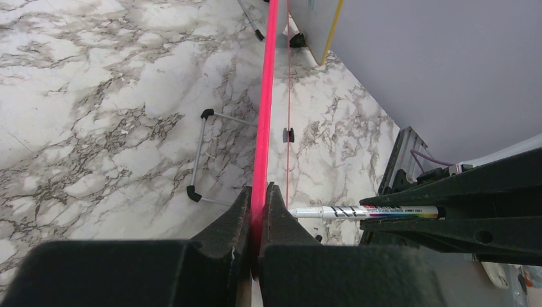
The estimated distance from the surface at (489, 27) to the surface at (54, 213) is 89 cm.
Relative to the camera, the surface at (176, 22) is deeper than the surface at (506, 208) by 32 cm.
By my estimate, the surface at (489, 27) is 64 cm from the camera.
